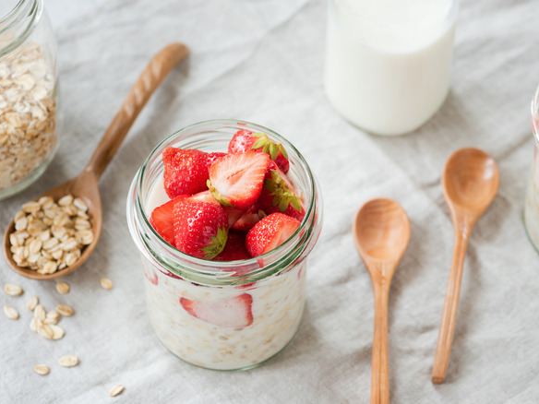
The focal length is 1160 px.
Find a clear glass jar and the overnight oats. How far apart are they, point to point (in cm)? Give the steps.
Clear glass jar: pixel (222, 284), depth ≈ 55.9 cm
Overnight oats: pixel (225, 242), depth ≈ 55.7 cm
Offset across the image ≈ 2.1 cm
Depth offset = 55.9 - 55.7 = 0.2 cm
Distance = √(offset across the image² + depth offset²) = √(2.1² + 0.2²) = 2.1 cm
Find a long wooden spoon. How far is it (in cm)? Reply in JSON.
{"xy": [464, 210], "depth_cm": 70.3}
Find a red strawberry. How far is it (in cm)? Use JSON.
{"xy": [221, 311], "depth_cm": 58.7}
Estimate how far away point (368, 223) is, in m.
0.70
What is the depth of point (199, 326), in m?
0.60
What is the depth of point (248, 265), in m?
0.55
